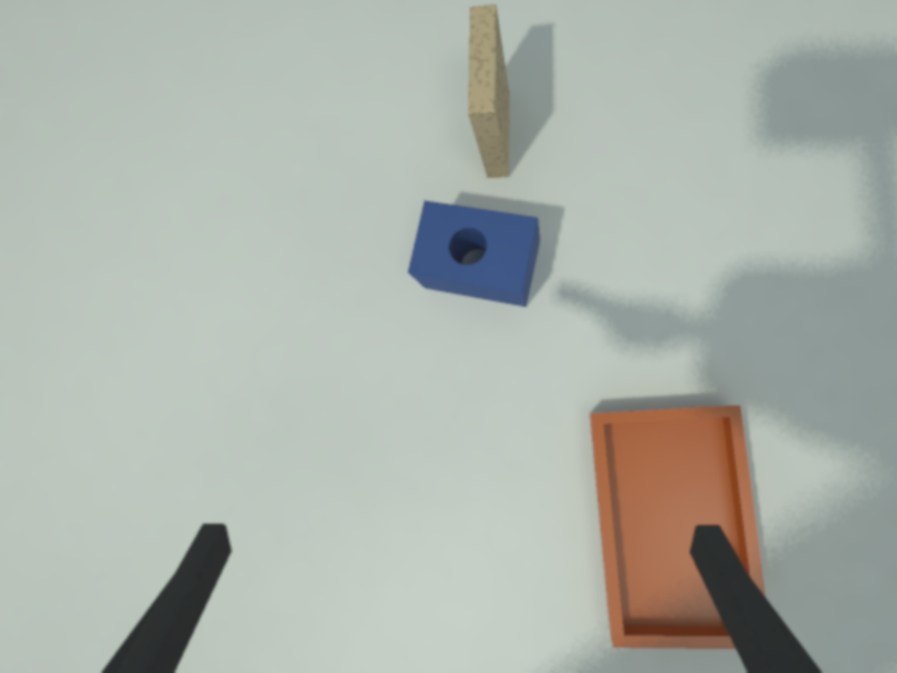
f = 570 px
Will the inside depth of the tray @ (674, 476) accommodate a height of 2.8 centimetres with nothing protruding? No.
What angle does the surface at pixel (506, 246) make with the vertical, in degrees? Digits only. 90
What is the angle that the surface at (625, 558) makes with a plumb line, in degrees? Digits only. 90
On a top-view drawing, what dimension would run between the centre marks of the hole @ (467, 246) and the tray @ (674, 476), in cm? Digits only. 17.6
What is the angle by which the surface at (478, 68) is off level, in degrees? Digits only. 0
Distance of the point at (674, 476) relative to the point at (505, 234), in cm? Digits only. 15.6
